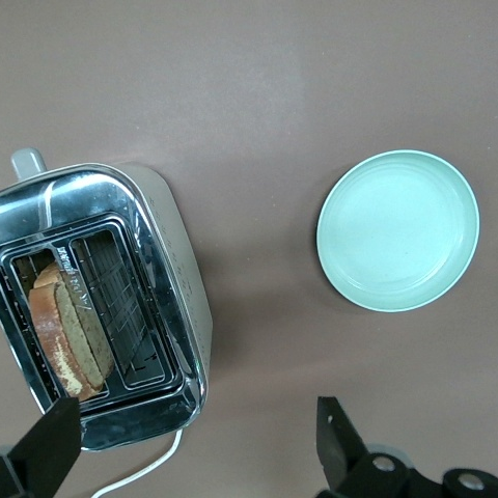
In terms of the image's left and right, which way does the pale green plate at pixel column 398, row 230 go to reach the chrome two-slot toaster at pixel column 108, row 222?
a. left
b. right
a
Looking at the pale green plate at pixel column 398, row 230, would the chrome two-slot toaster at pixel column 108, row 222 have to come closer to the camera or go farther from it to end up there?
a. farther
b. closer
a
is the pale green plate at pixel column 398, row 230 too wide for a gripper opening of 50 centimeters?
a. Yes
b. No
b
